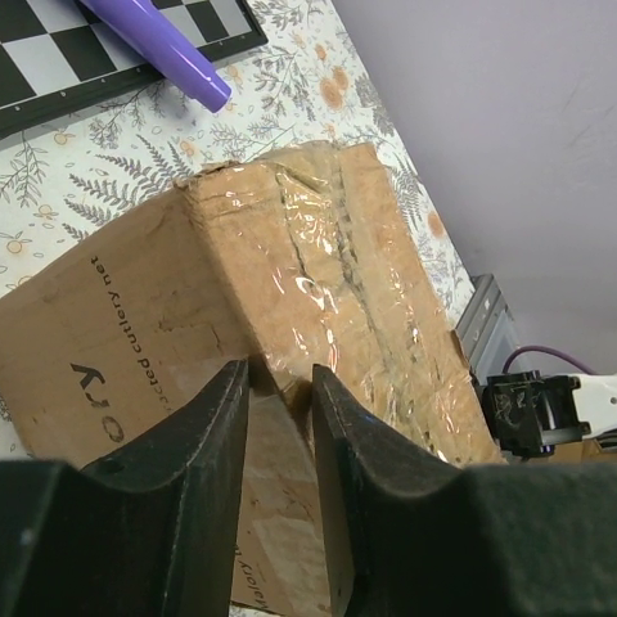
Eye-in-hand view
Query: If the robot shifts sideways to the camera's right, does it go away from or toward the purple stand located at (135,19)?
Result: away from
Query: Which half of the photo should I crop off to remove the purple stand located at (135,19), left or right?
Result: left
